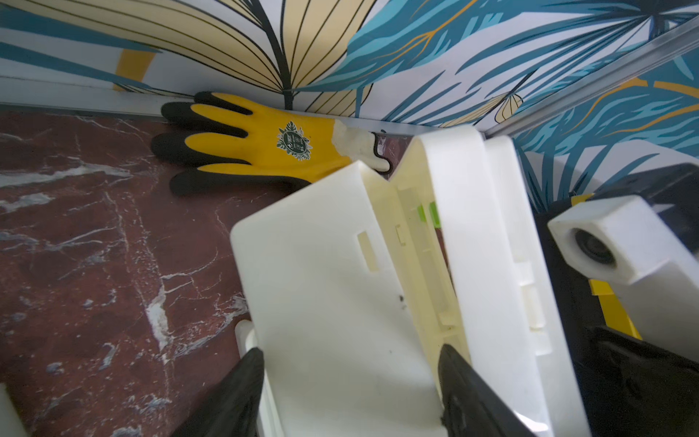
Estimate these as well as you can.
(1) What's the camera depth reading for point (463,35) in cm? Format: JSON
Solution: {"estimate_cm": 28.5}
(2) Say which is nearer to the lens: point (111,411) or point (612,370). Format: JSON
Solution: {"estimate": "point (612,370)"}
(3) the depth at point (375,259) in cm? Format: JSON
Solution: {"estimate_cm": 8.6}
